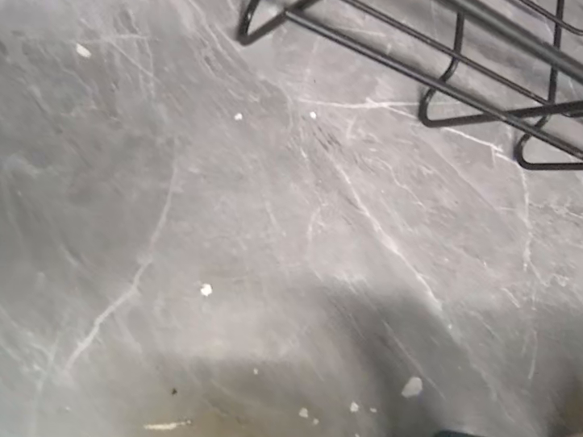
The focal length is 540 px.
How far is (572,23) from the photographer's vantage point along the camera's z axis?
367 millimetres

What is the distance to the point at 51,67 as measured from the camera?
0.21 m

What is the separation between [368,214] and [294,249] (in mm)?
46

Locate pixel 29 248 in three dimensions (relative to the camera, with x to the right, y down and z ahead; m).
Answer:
(-0.097, 0.010, 0.200)

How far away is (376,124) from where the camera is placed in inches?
11.03

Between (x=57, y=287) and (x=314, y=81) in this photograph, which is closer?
(x=57, y=287)

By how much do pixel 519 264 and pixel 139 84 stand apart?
0.23 m

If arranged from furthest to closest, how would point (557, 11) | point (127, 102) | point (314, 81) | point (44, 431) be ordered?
point (557, 11)
point (314, 81)
point (127, 102)
point (44, 431)

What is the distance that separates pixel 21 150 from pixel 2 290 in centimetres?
4.9

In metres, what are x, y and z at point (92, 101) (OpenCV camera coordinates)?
(-0.080, -0.045, 0.214)

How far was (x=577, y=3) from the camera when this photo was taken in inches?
14.63

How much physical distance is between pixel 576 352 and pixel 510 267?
0.07 m

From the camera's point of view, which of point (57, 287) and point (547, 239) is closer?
point (57, 287)

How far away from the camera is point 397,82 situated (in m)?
0.29

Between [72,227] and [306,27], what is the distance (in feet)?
0.46

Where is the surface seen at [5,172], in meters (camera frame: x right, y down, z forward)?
(-0.106, -0.016, 0.198)

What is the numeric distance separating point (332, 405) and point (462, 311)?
0.09m

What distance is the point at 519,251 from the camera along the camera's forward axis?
32.4 cm

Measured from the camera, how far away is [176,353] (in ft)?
0.73

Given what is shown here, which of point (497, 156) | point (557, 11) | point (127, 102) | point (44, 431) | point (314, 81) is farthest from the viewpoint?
point (557, 11)

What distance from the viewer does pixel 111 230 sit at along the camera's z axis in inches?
8.42

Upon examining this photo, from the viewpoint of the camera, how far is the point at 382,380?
270 mm

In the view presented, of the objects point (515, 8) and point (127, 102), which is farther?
point (515, 8)
